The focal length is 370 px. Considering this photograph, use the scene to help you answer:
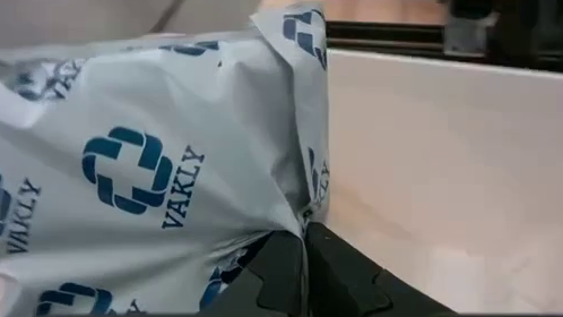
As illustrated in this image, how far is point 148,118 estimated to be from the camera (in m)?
0.094

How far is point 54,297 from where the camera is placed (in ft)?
0.309

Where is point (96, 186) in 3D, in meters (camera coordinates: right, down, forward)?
(-0.048, 0.007, 0.094)

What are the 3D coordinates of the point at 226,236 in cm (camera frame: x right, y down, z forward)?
(-1.6, 2.2, 10.2)

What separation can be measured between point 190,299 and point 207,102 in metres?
0.054

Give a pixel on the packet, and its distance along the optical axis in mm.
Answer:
(144, 171), 94 mm

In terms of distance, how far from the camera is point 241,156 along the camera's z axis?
98mm

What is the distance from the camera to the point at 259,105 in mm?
101

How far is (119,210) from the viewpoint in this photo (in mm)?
95

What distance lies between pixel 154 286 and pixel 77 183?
35 millimetres

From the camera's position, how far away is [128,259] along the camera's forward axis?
0.097 meters

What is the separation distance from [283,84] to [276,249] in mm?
45

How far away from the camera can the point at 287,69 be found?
101mm

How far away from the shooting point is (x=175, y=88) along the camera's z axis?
3.67 inches
